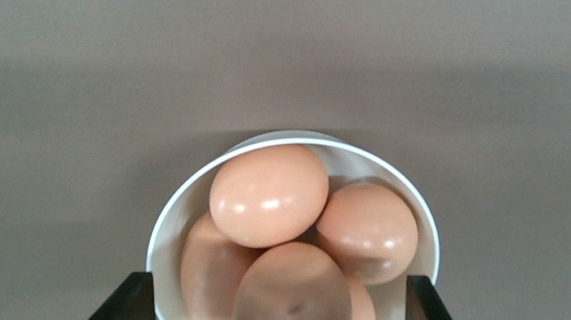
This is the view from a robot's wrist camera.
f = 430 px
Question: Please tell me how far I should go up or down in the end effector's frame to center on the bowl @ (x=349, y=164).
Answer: It's 4.0cm up in the gripper's frame.

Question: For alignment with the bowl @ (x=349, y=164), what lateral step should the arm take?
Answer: That's 2.8cm to the right.

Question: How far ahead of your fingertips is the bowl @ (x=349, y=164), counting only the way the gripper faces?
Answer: About 3.0cm along the axis.

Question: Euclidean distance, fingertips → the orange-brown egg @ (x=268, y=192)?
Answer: It's 3.6cm.

